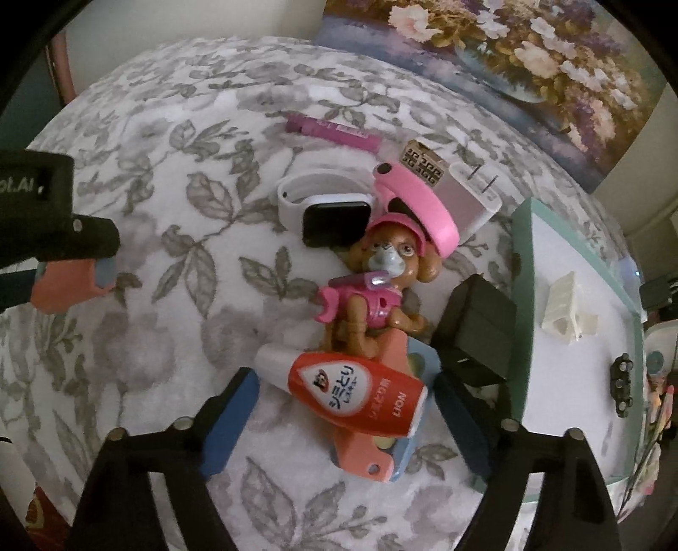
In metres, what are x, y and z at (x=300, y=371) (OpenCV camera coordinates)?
(-0.017, 0.029, 0.099)

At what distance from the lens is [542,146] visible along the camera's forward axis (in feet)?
0.984

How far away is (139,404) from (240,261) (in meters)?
0.100

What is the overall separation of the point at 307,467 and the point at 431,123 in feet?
1.054

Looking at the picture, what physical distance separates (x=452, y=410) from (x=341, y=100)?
0.924 feet

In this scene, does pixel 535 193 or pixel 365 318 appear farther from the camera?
pixel 535 193

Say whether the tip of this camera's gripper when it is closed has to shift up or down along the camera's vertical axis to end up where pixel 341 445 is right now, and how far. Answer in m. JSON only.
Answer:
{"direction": "down", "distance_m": 0.025}

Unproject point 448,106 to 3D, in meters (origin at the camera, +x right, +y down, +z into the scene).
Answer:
(0.142, -0.260, 0.260)

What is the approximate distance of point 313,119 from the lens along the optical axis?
17.8 centimetres

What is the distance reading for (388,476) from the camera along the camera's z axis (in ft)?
0.313

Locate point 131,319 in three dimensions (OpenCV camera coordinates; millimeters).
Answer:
(-121, 12, 112)

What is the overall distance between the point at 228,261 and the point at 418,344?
0.360 feet

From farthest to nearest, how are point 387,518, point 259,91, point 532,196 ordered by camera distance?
point 532,196, point 259,91, point 387,518

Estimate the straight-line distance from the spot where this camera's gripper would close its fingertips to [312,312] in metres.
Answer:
0.035

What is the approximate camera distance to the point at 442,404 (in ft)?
0.323

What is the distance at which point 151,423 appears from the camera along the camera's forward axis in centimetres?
9.7

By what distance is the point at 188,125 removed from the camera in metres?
0.169

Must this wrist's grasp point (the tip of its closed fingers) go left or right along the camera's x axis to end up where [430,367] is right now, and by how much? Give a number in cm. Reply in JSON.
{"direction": "right", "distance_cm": 3.9}

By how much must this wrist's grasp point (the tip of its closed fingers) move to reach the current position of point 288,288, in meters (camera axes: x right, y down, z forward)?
(-0.031, -0.042, 0.009)

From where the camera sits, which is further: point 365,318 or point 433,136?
point 433,136

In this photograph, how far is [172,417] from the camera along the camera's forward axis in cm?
10.2

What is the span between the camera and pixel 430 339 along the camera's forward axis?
0.461 feet

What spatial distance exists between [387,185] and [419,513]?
0.599ft

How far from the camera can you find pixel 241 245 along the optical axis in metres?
0.141

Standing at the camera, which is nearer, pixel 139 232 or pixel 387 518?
pixel 387 518

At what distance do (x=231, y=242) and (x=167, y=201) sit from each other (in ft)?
0.217

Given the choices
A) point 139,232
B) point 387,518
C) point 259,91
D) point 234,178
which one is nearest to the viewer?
point 387,518
